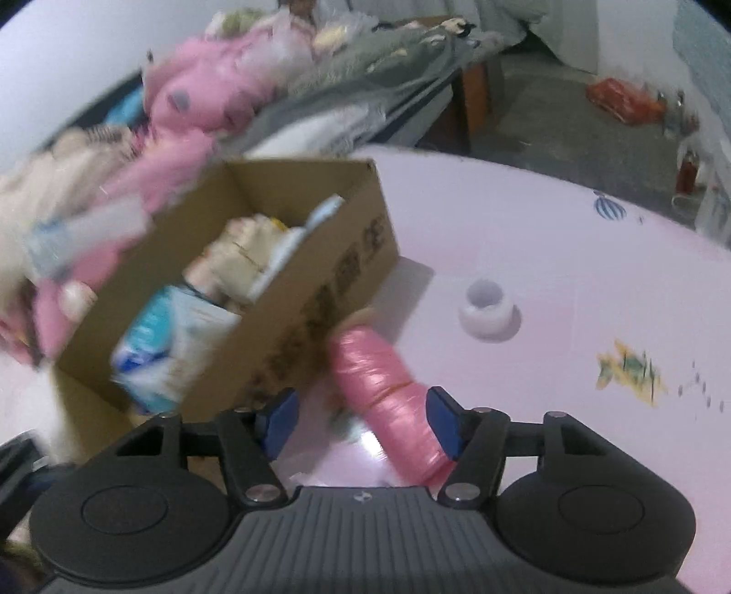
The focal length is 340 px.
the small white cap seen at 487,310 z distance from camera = 10in
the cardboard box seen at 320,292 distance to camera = 9in
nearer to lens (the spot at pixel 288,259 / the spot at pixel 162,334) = the spot at pixel 288,259
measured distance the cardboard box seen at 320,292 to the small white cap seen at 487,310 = 5in
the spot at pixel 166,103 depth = 20in
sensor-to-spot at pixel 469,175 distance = 15in
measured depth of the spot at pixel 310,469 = 9in
